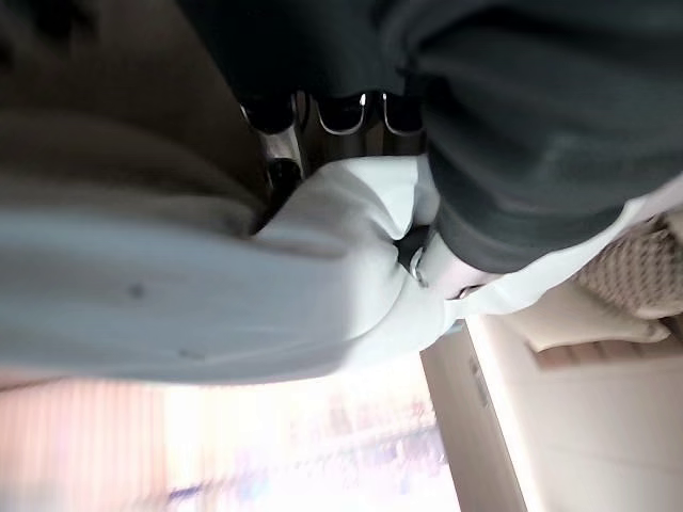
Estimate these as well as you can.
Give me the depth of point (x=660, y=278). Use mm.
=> 784
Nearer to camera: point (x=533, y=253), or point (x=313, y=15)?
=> point (x=313, y=15)
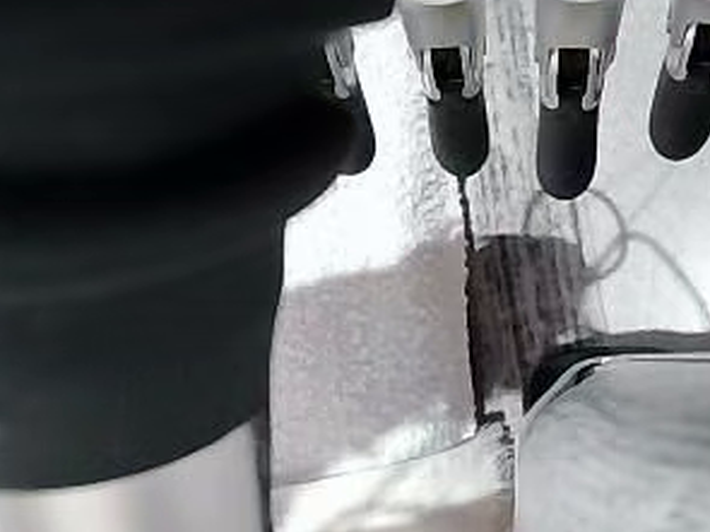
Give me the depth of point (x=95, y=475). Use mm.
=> 81
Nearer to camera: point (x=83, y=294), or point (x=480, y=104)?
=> point (x=83, y=294)
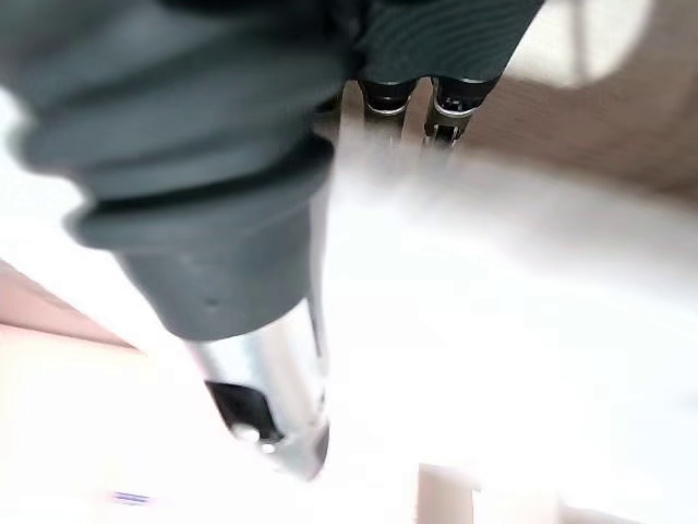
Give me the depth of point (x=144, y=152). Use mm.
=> 65
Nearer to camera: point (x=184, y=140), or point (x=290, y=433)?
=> point (x=184, y=140)
